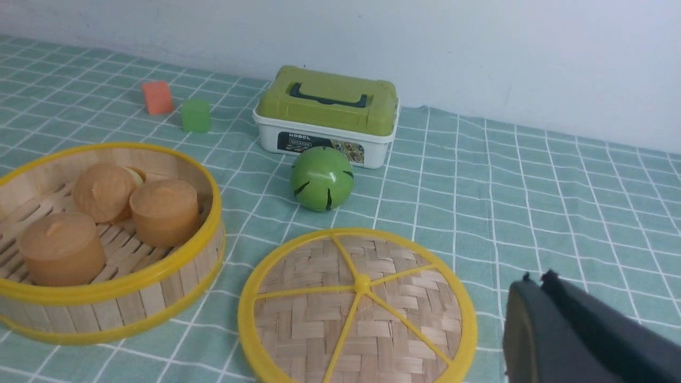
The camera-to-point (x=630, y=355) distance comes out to 8 cm.
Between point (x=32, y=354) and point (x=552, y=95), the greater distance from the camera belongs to point (x=552, y=95).
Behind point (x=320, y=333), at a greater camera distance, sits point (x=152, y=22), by 44 cm.
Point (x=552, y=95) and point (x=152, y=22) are 69 cm apart.
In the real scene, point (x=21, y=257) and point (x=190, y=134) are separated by 31 cm, point to point.
